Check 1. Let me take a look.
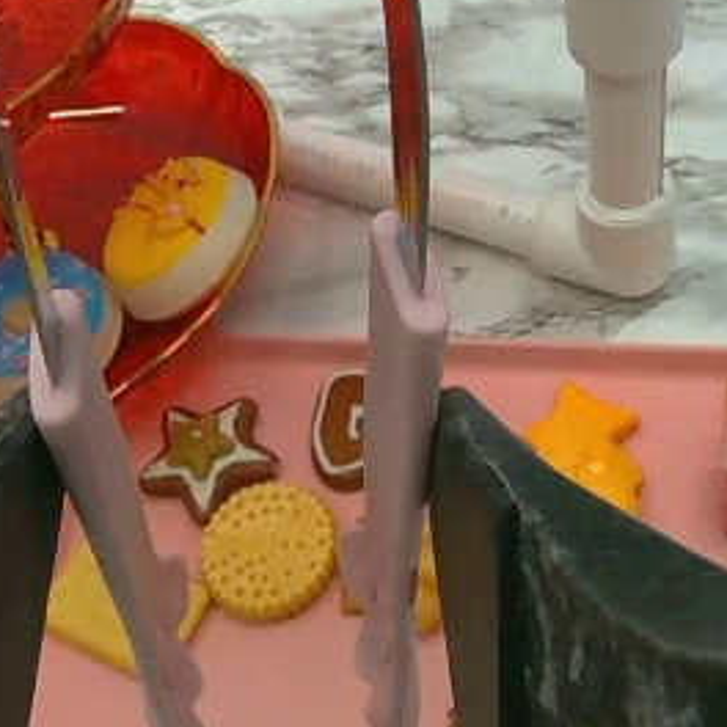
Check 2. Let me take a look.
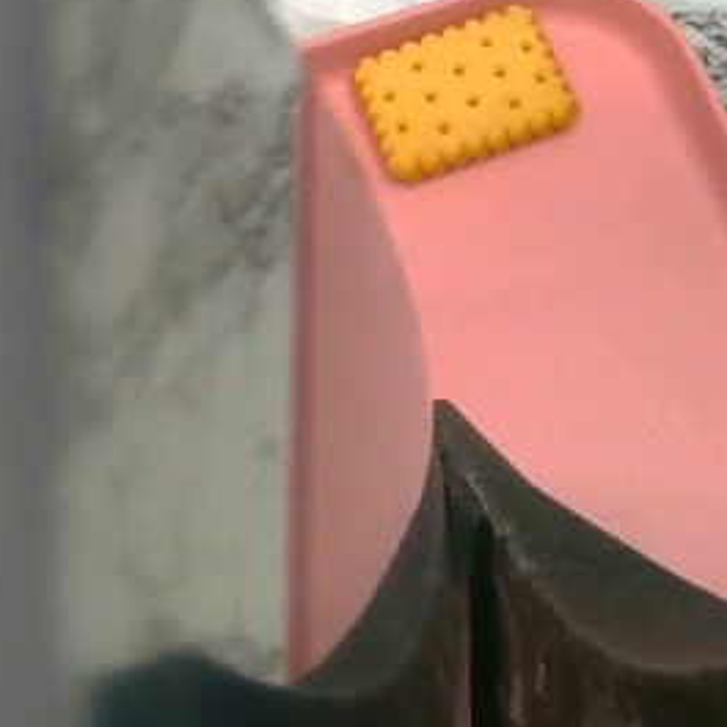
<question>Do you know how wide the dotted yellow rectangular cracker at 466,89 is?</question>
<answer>4.7 cm</answer>
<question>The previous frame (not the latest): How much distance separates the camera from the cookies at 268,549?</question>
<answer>36.0 cm</answer>
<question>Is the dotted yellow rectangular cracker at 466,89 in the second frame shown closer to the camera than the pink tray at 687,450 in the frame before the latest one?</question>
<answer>Yep</answer>
